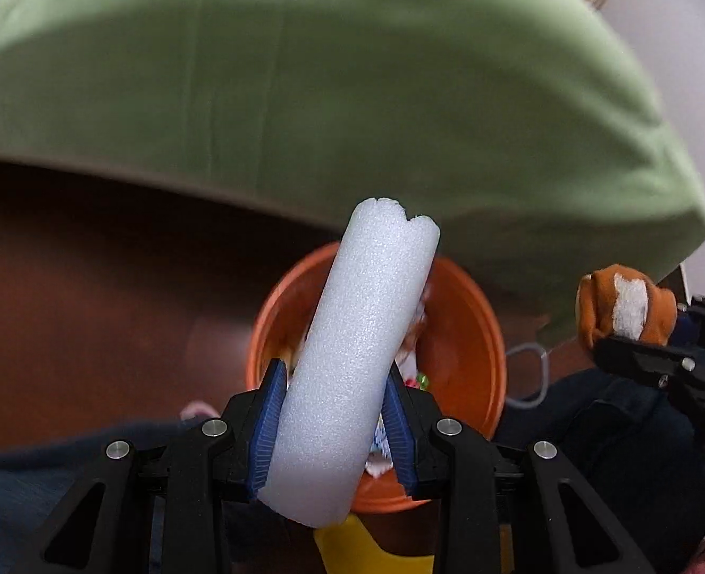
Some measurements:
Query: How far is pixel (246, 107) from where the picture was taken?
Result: It's about 8 inches away.
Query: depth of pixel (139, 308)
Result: It's 19 inches away.
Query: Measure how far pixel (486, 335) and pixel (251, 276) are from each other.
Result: Estimated: 15 inches.
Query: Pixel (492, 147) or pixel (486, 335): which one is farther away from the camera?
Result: Pixel (486, 335) is deeper.
